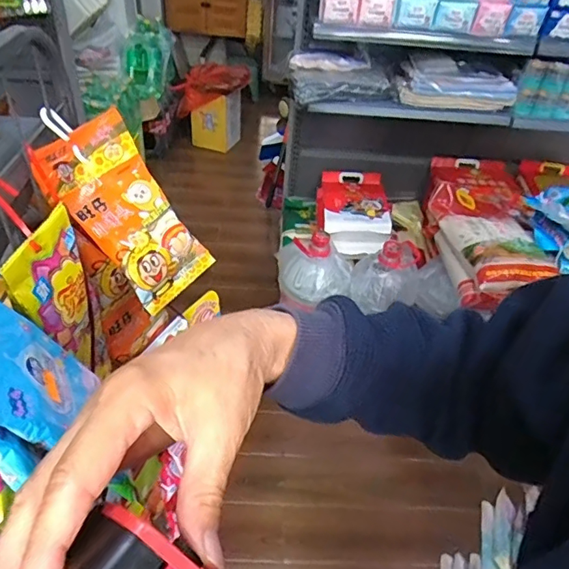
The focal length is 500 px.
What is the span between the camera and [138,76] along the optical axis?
7.457 ft

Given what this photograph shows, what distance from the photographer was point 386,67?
1.528 m

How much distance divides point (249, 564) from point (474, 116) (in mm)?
1428

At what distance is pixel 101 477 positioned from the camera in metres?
0.192

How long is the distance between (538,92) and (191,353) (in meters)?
1.624

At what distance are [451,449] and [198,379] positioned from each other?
222mm

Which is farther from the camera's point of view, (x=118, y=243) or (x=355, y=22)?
(x=355, y=22)

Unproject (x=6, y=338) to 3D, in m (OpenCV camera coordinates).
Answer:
(-0.154, 0.030, 0.276)

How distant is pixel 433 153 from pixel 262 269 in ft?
2.560

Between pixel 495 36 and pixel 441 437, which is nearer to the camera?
pixel 441 437

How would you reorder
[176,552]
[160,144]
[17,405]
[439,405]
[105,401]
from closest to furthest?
[176,552] < [105,401] < [17,405] < [439,405] < [160,144]

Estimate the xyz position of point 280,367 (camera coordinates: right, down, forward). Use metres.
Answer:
(-0.002, 0.047, 0.284)

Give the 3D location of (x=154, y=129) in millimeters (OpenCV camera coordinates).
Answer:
(-614, -734, 2362)

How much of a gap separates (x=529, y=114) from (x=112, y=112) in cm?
151.7

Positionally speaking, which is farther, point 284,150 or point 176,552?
point 284,150

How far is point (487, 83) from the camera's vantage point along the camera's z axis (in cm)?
149.8

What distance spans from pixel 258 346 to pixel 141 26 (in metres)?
2.415

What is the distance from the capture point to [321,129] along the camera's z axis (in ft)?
5.779

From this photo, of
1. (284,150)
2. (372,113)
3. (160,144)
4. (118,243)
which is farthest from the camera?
(160,144)

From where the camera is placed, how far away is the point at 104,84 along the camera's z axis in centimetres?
201.0

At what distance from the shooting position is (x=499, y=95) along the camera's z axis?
4.944 feet

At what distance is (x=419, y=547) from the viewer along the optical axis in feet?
4.299

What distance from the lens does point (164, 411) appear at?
0.218 metres
